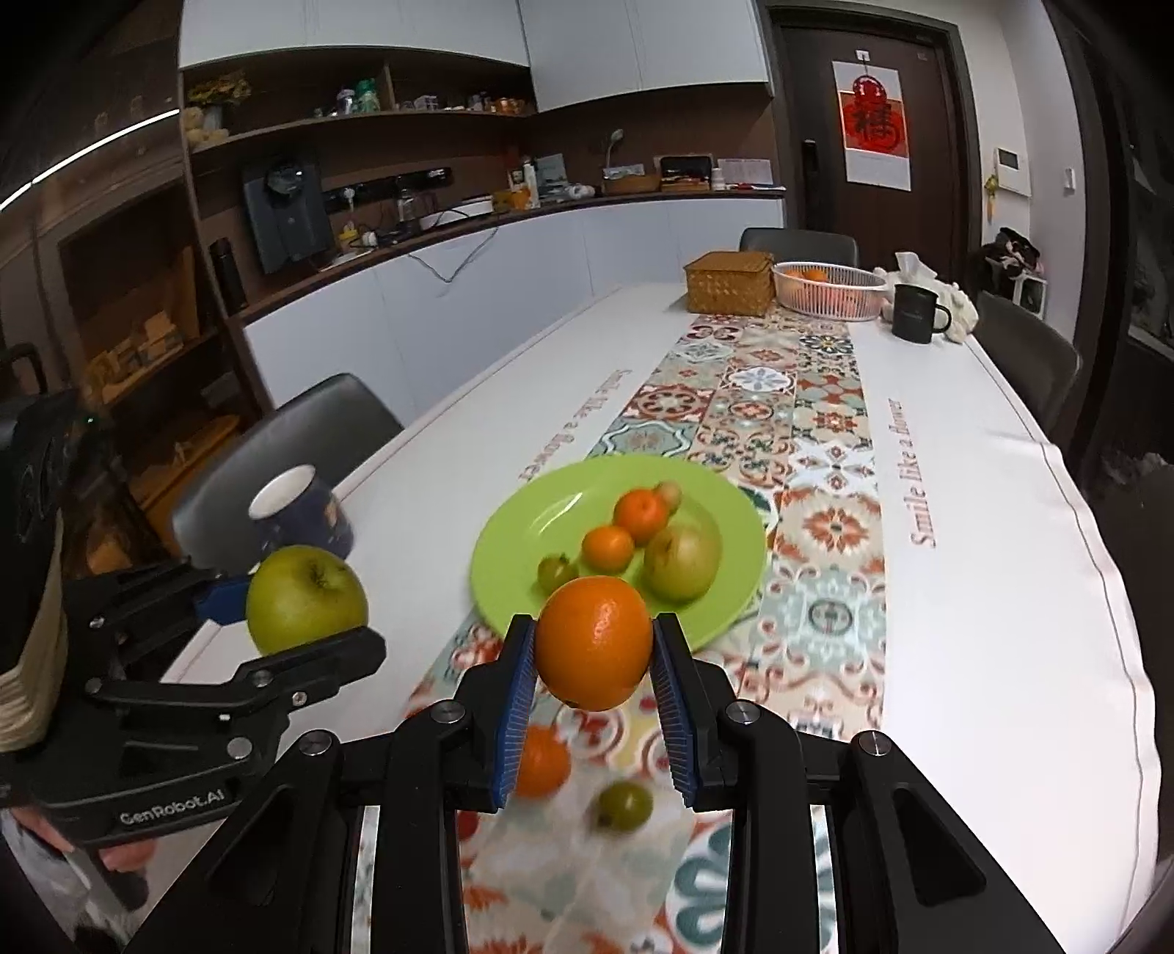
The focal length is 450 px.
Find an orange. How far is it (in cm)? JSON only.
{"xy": [593, 637], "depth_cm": 9.8}
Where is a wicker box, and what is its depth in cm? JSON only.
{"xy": [727, 282], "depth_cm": 75.2}
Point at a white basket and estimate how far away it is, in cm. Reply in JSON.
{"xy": [853, 293], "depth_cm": 68.0}
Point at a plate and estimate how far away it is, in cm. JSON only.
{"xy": [548, 518], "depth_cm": 37.9}
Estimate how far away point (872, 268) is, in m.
1.688
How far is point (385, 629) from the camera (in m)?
0.317
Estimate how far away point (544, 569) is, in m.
0.306
